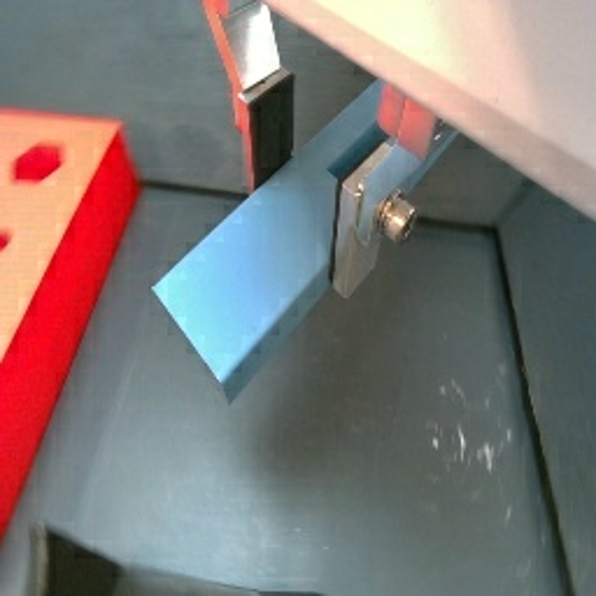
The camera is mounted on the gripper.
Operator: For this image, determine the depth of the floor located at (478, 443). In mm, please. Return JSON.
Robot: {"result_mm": 214}
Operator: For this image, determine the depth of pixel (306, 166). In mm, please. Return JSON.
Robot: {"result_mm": 161}
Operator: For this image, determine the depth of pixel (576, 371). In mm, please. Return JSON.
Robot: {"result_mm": 203}
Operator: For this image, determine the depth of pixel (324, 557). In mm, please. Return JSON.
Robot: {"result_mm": 187}
